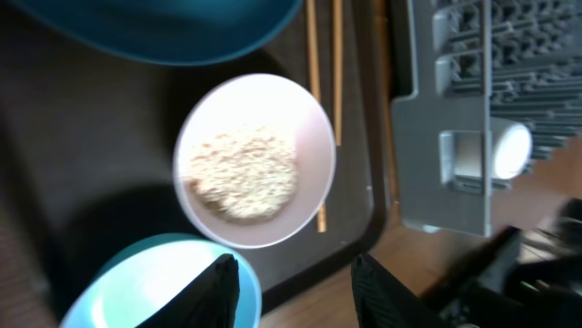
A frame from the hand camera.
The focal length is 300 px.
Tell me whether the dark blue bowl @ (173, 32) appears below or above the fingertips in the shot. Above.
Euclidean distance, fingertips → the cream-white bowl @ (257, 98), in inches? About 5.9 in.
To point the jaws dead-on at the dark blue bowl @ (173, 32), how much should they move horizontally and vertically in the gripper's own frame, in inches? Left 3.1 in and up 2.6 in.
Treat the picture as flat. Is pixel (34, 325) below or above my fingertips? Below.
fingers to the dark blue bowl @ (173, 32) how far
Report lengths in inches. About 6.9 in.
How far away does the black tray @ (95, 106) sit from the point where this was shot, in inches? About 7.3 in.
